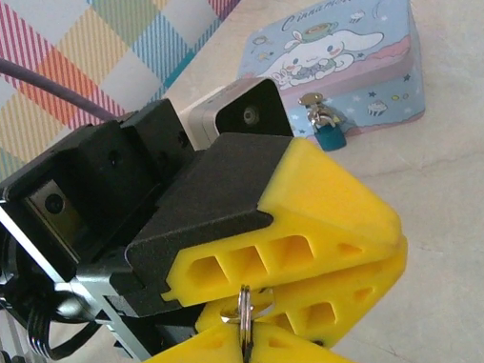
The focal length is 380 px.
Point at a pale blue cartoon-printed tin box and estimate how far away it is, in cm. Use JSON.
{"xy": [350, 49], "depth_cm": 32.5}
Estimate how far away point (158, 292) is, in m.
0.10
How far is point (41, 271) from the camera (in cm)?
13.6
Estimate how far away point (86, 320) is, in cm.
13.9
